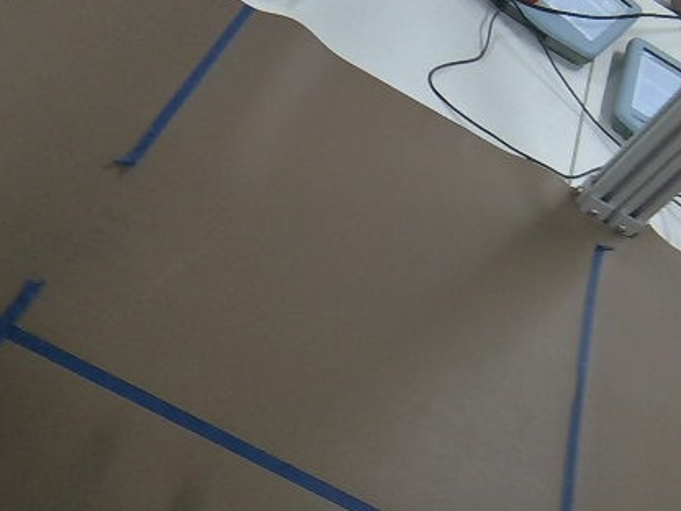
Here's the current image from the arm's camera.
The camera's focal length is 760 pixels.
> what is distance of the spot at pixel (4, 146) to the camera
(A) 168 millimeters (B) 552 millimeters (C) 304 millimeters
(B) 552 millimeters
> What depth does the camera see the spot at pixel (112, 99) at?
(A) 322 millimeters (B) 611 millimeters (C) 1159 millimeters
(B) 611 millimeters
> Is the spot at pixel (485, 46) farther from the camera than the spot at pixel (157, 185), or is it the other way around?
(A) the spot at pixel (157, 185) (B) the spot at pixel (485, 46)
(B) the spot at pixel (485, 46)
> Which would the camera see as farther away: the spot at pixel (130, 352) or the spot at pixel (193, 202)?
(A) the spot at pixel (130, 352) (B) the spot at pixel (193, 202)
(B) the spot at pixel (193, 202)
